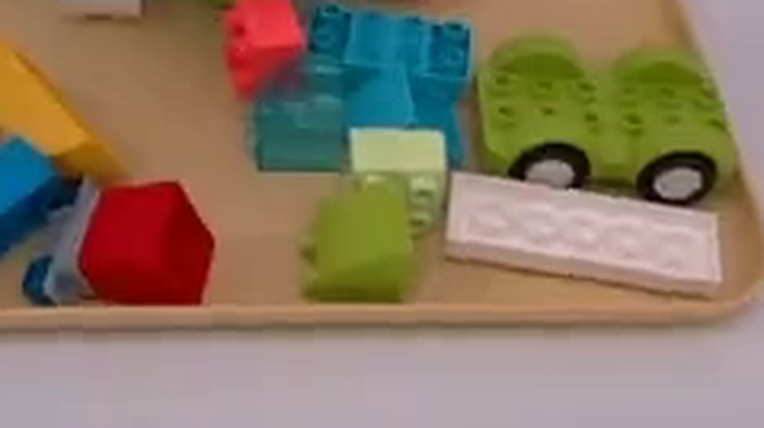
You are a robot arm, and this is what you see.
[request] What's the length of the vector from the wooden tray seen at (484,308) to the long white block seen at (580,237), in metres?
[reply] 0.045 m
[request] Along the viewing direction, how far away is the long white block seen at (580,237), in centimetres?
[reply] 43.3 cm
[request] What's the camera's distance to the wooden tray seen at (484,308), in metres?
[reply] 0.415 m
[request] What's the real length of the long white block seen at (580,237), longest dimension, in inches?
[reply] 3.8 in
